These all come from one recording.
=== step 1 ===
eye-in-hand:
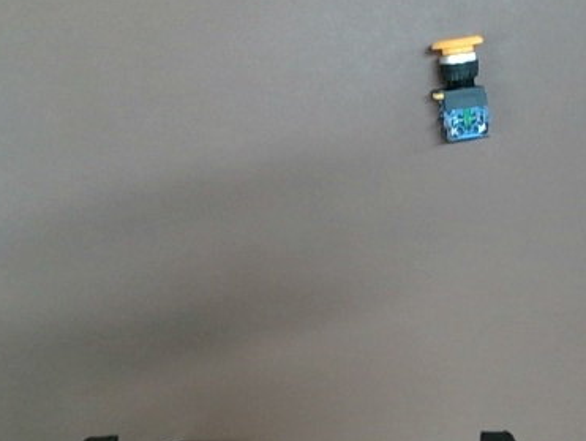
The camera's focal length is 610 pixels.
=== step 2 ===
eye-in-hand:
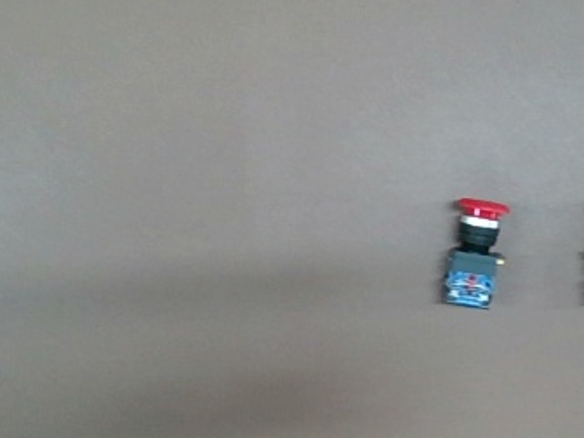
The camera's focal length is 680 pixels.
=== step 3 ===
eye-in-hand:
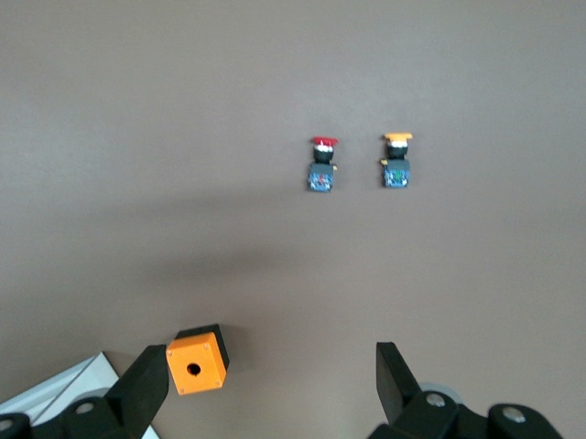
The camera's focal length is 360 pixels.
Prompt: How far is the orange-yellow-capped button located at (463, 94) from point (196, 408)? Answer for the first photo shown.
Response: 351 millimeters

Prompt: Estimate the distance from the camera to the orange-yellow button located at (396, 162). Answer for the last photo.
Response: 505 millimeters

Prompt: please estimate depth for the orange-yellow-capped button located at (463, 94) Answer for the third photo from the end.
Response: 453 millimeters

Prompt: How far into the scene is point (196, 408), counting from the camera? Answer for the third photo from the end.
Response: 548 millimeters

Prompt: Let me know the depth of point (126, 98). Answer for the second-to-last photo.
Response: 538 millimeters

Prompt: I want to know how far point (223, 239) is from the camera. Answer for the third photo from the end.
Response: 515 millimeters

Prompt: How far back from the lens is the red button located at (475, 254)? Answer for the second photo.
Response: 472 millimeters

